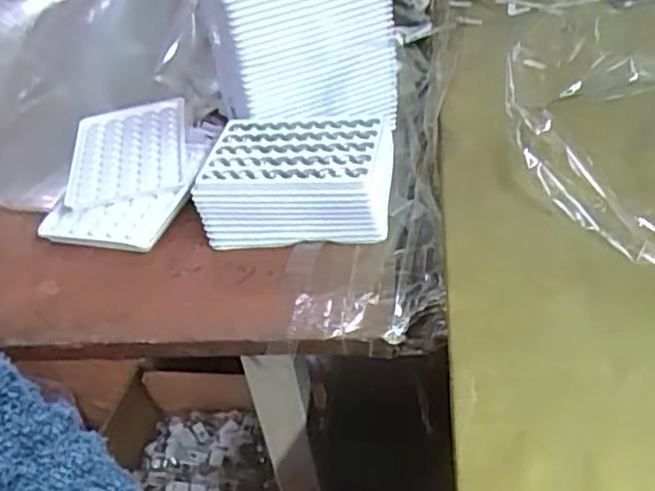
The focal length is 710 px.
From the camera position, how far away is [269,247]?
50.9cm

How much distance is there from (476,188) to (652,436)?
0.735 ft

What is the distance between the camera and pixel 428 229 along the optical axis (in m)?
0.475

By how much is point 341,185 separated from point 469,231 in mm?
90

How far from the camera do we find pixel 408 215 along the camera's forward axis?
0.491 m

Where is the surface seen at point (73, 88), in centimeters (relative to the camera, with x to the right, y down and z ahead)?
(-25.2, -15.7, 72.0)

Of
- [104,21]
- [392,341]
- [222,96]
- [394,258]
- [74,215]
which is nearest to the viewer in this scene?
[392,341]

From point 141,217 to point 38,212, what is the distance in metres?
0.092

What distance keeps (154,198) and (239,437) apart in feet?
1.641

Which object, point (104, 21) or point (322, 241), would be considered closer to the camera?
point (322, 241)

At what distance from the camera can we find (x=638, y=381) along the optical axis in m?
0.315

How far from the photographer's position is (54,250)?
0.541 m

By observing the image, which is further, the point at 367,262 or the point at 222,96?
the point at 222,96

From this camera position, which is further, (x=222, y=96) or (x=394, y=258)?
(x=222, y=96)

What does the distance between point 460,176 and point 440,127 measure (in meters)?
0.060

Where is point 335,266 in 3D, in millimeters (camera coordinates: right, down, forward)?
(6, 15, 485)

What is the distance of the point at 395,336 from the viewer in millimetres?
425

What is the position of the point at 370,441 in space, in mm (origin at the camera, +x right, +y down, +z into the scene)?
(60, 274, 984)

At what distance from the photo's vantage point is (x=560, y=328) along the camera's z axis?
0.348 meters

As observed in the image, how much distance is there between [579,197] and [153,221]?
0.313 metres

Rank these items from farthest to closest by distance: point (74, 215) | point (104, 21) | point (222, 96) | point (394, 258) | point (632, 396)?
point (104, 21), point (222, 96), point (74, 215), point (394, 258), point (632, 396)

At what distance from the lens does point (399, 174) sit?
1.827 ft

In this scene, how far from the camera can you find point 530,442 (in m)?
0.303
